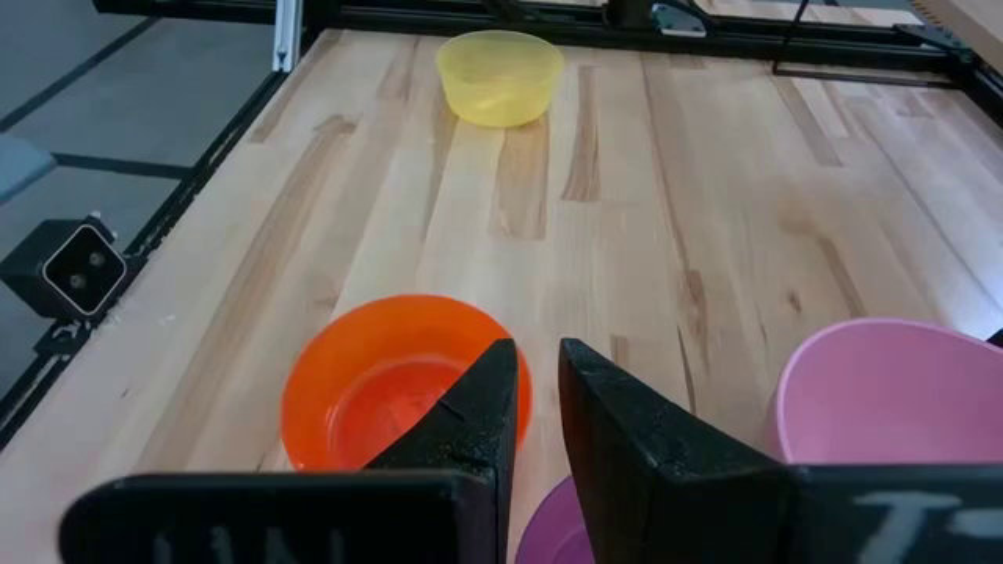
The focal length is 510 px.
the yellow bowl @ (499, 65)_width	10.3 centimetres
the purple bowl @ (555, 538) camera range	23.2 centimetres
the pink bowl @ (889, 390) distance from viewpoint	25.7 centimetres
